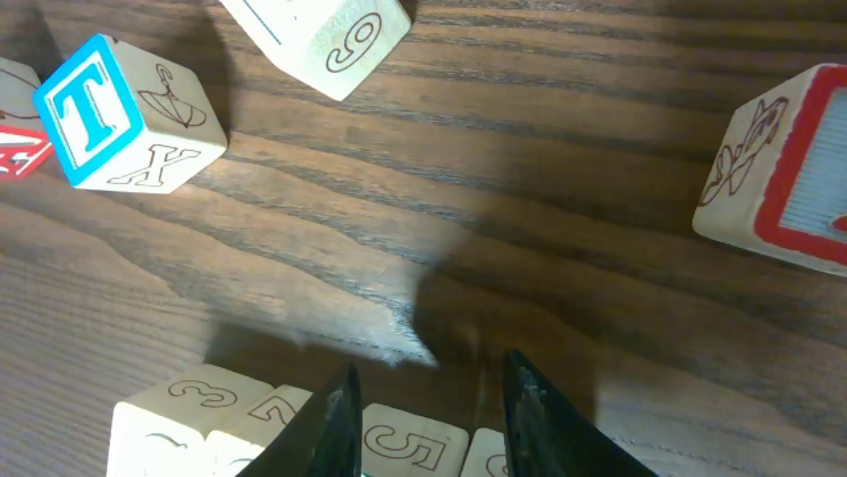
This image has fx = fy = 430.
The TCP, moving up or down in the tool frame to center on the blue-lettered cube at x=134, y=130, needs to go 0.051 metres up.
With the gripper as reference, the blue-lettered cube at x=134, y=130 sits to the left.
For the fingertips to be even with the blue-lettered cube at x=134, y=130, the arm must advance 0.035 metres.
